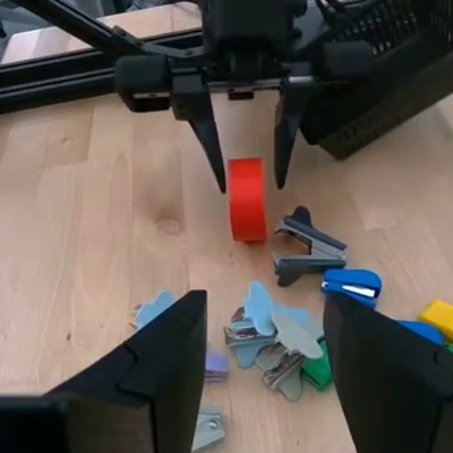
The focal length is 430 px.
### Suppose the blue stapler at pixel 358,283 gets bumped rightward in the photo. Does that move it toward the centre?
no

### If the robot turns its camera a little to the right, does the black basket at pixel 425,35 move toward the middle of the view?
yes

